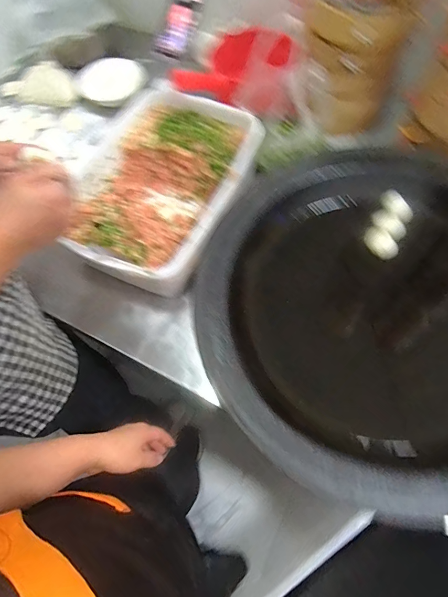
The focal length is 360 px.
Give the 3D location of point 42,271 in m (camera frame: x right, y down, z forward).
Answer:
(-0.335, -0.050, 0.661)

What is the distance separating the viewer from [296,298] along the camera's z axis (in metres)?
0.630

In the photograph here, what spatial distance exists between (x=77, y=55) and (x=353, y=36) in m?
0.612

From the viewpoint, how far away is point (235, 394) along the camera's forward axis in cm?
50.0

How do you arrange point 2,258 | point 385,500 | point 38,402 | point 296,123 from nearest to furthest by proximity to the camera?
point 2,258 → point 385,500 → point 38,402 → point 296,123

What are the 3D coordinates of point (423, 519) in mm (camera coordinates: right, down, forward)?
(235, 260, 421)

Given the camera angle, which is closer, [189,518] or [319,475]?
[319,475]

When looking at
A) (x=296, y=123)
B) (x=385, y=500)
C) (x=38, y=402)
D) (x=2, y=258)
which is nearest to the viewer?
(x=2, y=258)

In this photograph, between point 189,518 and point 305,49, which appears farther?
point 189,518

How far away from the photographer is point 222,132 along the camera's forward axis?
2.215 feet

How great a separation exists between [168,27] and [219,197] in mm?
502

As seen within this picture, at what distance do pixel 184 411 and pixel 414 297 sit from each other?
799 millimetres

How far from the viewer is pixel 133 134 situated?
677mm

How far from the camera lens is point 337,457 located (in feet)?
1.519

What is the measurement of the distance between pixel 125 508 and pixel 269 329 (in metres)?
0.327

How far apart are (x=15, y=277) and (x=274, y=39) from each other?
0.575 meters

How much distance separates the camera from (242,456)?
3.737 feet

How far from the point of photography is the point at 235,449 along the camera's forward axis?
1143mm

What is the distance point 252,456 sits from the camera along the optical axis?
1.138 m

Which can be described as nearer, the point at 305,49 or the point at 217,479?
the point at 305,49

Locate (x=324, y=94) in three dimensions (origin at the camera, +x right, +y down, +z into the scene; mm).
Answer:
(178, -359, 630)

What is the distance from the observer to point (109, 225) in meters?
0.603

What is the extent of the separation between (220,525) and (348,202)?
38.96 inches
